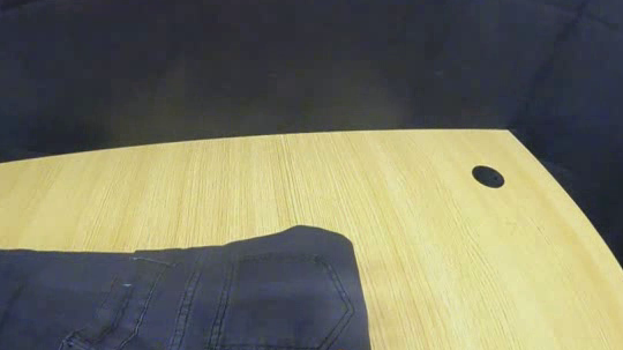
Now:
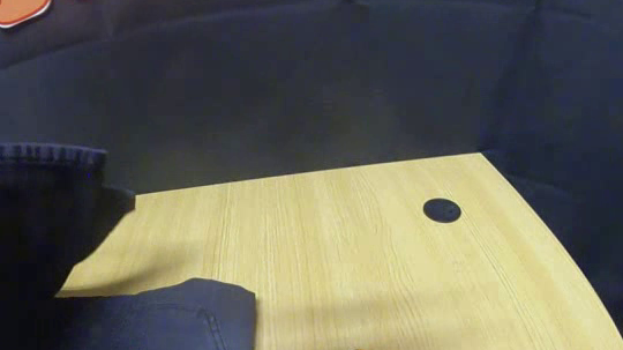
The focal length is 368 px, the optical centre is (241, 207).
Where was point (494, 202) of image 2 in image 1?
[529, 175]
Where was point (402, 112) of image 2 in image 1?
[454, 86]
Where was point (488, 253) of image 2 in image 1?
[534, 219]
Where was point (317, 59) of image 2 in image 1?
[395, 26]
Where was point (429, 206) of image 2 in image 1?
[477, 171]
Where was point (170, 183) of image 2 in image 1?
[217, 132]
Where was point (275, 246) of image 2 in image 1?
[346, 199]
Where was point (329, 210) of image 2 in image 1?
[390, 169]
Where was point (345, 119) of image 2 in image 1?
[405, 85]
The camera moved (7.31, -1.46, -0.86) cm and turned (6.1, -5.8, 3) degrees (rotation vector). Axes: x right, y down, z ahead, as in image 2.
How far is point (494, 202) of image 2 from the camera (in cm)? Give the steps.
Match in image 1: (529, 175)
Lens distortion: too large to triangulate
Depth ≈ 21.8 cm
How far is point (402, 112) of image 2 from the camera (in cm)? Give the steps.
Match in image 1: (454, 86)
Lens distortion: too large to triangulate
Depth ≈ 25.3 cm
